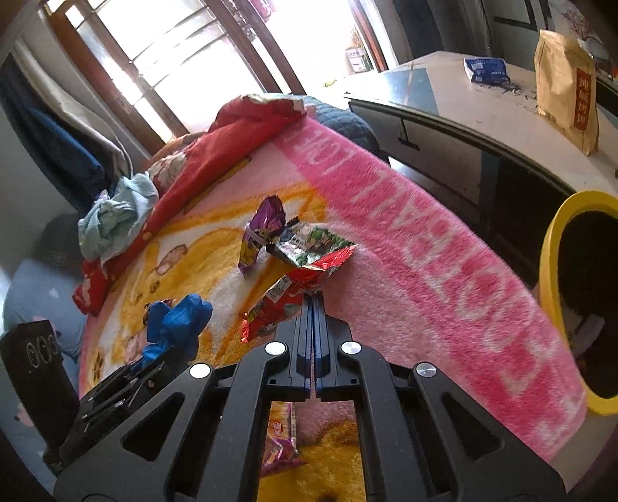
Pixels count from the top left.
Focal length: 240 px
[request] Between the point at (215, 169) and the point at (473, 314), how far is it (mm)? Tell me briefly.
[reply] 446 millimeters or so.
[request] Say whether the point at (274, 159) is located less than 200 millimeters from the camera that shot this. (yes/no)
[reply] no
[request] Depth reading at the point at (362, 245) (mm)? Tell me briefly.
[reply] Roughly 200 millimeters from the viewpoint.
